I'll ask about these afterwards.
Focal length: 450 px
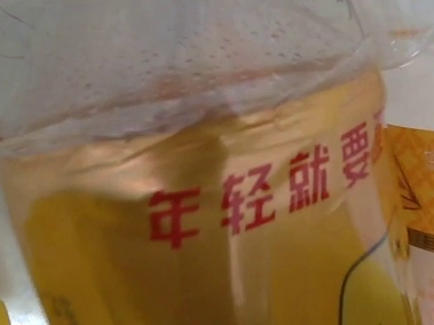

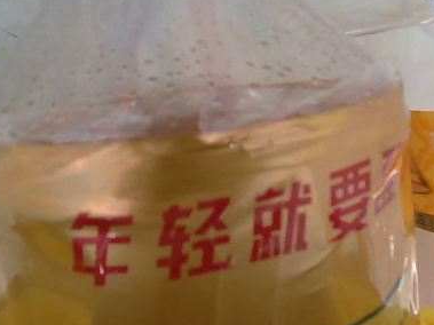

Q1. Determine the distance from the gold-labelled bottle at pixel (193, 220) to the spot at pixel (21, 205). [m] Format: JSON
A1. {"estimate_m": 0.021}

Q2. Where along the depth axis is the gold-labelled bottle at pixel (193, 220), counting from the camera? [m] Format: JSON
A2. {"estimate_m": 0.052}

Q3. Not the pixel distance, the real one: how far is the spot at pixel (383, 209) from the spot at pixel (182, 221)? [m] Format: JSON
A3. {"estimate_m": 0.029}

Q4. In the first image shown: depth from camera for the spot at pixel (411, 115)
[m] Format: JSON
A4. {"estimate_m": 0.144}

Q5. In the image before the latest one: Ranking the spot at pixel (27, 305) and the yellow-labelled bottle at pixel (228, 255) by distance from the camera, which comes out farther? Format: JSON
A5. {"estimate": "spot at pixel (27, 305)"}

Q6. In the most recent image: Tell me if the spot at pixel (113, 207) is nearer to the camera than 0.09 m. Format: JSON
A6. {"estimate": true}

